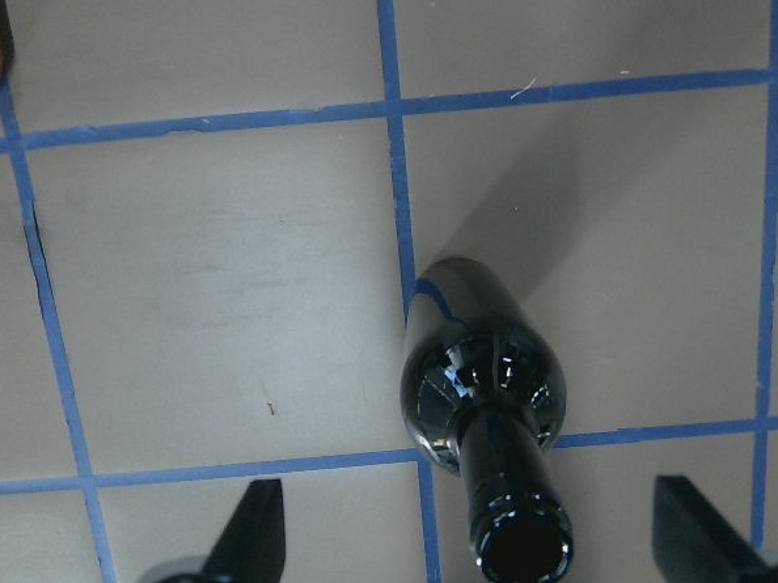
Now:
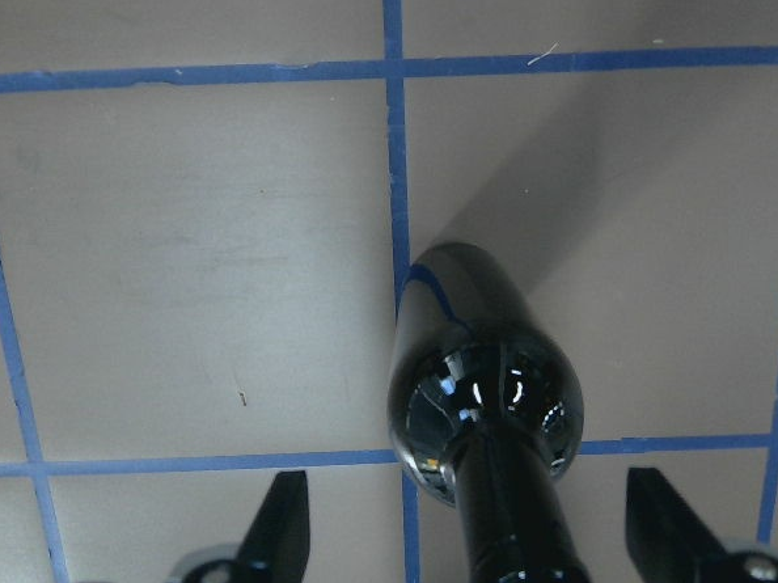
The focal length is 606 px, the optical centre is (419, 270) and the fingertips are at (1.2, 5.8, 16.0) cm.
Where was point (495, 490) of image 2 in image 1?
[488, 445]
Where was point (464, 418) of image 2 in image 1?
[462, 395]
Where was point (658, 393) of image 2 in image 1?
[648, 386]
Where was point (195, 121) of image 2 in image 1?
[221, 162]
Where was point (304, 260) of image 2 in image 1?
[321, 280]
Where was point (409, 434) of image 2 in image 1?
[420, 418]
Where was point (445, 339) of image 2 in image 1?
[447, 335]
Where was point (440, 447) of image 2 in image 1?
[445, 423]
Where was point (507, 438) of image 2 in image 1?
[498, 408]
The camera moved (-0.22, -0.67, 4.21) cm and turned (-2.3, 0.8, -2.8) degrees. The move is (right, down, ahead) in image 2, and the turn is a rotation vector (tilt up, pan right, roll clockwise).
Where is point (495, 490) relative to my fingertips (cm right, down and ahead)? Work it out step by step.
Match in image 1: (488, 445)
Lens distortion: small
With the camera's turn undone = (488, 445) rotated by (2.3, -0.8, 2.8) degrees = (471, 422)
Shift in y = 422 - 490 = -68 px
Pixels from centre = 422 - 270 = 152 px
Depth = (focal length × move down - pixels from centre × move ahead) / shift = (606 × (-0.67) - 152 × 4.21) / (-68) = (-406.02 - 639.92) / (-68) = -1045.94 / (-68) = 15.4 cm
Right of the camera = (x - centre x) × depth / focal length = (495 - 419) × 15.4 / 606 = 1.9 cm
Down from the camera = (y - centre y) × depth / focal length = (490 - 270) × 15.4 / 606 = 5.6 cm
From the fingertips = (right, down, depth) - fingertips = (1.9, 5.6, 15.4) - (1.2, 5.8, 16.0) = (0.7, -0.2, -0.6) cm
Between the fingers? yes
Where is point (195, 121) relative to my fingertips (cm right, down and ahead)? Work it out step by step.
Match in image 1: (221, 162)
Lens distortion: small
With the camera's turn undone = (221, 162) rotated by (2.3, -0.8, 2.8) degrees = (216, 126)
Shift in x = 216 - 195 = 21 px
Pixels from centre = 216 - 419 = -203 px
Depth = (focal length × move right - pixels from centre × move ahead) / shift = (606 × (-0.22) - (-203) × 4.21) / 21 = (-133.32 - (-854.63)) / 21 = 721.31 / 21 = 34.3 cm
Right of the camera = (x - centre x) × depth / focal length = (195 - 419) × 34.3 / 606 = -12.7 cm
Down from the camera = (y - centre y) × depth / focal length = (121 - 270) × 34.3 / 606 = -8.4 cm
From the fingertips = (right, down, depth) - fingertips = (-12.7, -8.4, 34.3) - (1.2, 5.8, 16.0) = (-13.9, -14.2, 18.3) cm
Between the fingers? no
